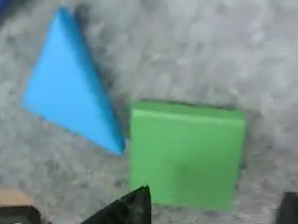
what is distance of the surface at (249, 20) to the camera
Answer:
approximately 4.6 inches
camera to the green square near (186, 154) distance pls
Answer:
approximately 5.1 inches
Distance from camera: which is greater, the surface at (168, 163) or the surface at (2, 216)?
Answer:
the surface at (2, 216)
